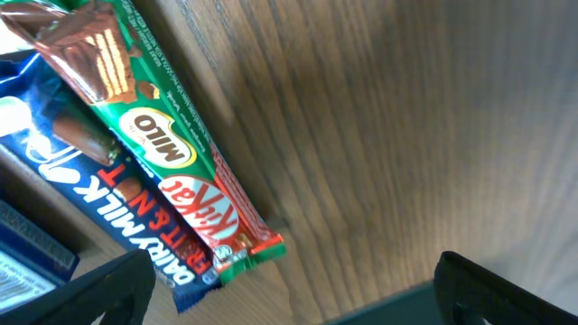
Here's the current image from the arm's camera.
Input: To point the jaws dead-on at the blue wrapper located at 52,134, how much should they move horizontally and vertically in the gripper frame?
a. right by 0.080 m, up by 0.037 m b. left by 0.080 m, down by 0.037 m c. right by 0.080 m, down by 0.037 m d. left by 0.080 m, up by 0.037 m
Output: d.
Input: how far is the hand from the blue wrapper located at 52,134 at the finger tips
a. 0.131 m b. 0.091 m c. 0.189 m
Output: b.
